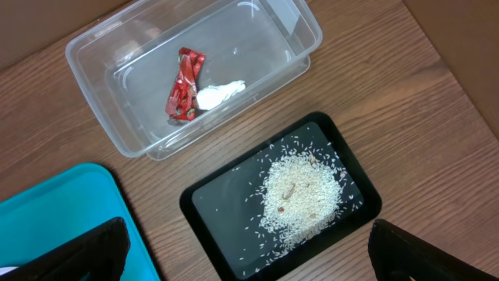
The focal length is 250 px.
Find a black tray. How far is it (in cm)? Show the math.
Position in the image: (219, 213)
Opposite edges: (205, 250), (355, 158)
Span in pixels = sqrt((355 - 205)^2 + (250 - 158)^2) = 176 px
Physical span ≈ 28.4 cm
Distance from the camera = focal length * physical span / span in pixels = 250 * 28.4 / 176 = 40.3 cm
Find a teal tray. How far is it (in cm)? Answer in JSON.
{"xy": [65, 206], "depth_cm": 42.3}
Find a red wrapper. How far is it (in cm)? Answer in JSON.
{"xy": [181, 104], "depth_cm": 39.8}
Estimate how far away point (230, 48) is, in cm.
44.1
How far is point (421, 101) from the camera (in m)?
0.438
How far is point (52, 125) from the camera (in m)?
0.438
